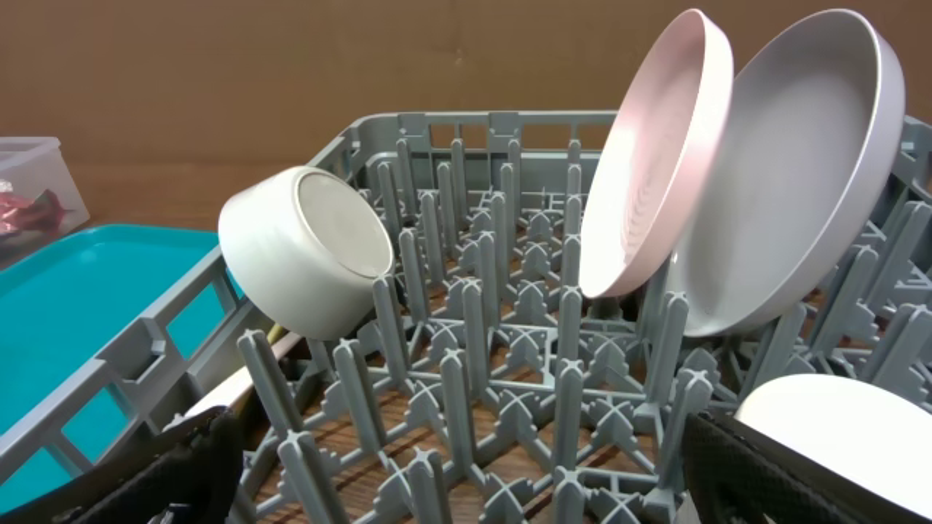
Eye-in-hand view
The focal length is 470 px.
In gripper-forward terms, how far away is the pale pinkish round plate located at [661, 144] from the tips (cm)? about 26.6 cm
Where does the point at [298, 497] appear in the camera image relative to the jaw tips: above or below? below
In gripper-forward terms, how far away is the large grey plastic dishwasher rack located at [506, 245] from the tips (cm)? about 28.7 cm
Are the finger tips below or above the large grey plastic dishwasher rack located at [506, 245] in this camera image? below
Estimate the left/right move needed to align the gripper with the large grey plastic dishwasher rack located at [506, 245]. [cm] right by 3.4 cm
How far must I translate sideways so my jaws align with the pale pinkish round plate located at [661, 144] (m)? right by 0.140 m
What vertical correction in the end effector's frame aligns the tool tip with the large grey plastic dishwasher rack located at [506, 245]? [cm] down by 7.9 cm
